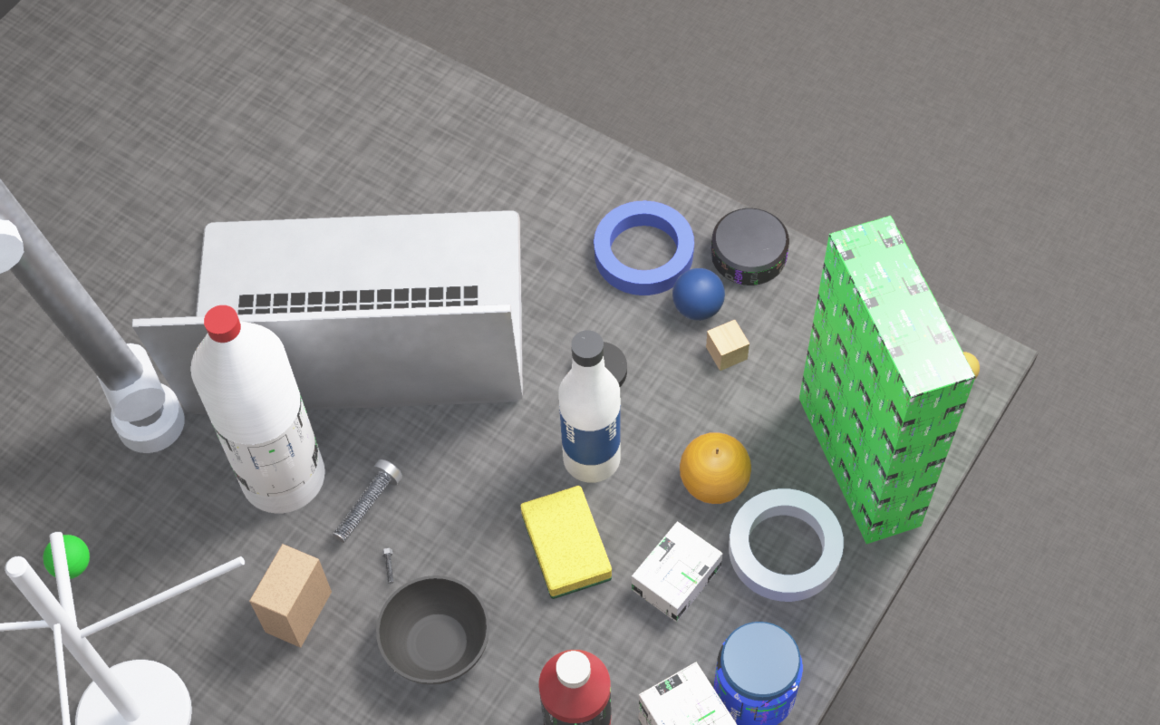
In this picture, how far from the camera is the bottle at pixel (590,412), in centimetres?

162 centimeters

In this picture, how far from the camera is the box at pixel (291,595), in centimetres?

160 centimeters

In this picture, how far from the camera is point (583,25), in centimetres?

289 centimeters

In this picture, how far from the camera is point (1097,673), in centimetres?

229 centimeters

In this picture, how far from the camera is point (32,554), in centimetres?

172 centimeters

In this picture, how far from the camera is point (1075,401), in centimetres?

250 centimeters

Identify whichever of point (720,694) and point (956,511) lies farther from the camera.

point (956,511)

